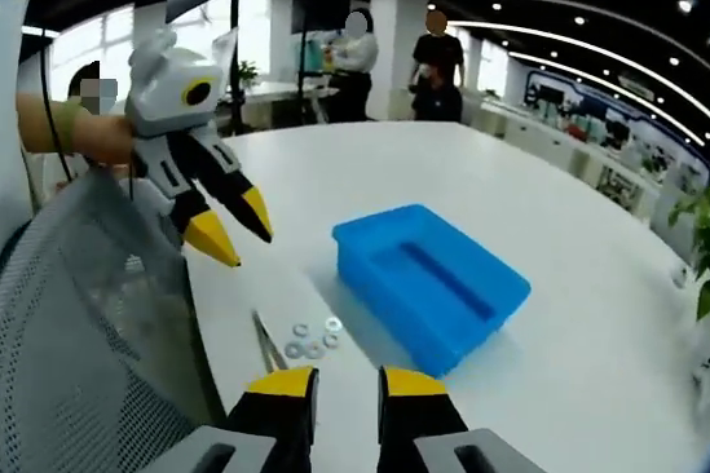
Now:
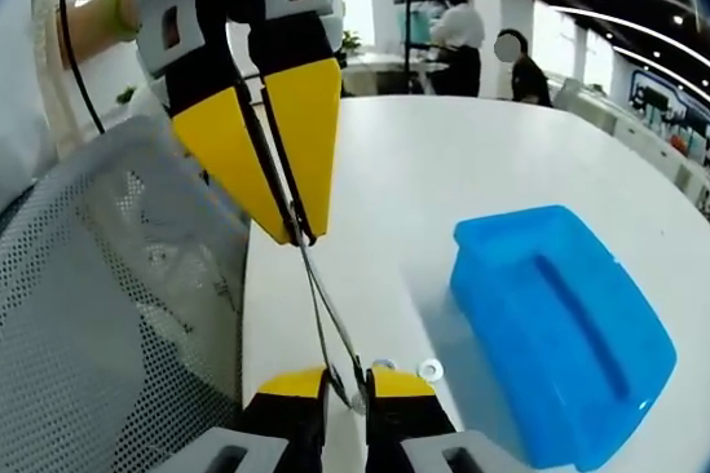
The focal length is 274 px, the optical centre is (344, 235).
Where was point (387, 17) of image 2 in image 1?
[283, 46]
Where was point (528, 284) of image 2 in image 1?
[399, 262]
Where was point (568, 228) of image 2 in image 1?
[426, 219]
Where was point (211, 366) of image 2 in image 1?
[175, 358]
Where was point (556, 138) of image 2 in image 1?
[435, 149]
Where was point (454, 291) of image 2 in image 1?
[340, 272]
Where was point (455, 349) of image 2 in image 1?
[349, 309]
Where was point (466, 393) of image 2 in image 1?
[362, 336]
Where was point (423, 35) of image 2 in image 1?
[316, 63]
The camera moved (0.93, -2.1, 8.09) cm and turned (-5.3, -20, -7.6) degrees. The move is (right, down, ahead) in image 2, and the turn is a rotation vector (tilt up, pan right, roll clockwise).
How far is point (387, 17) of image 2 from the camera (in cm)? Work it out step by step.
Same point in image 1: (283, 46)
Lens distortion: too large to triangulate
Depth ≈ 307.4 cm
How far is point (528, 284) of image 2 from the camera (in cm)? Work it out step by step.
Same point in image 1: (399, 262)
Lens distortion: too large to triangulate
Depth ≈ 18.1 cm
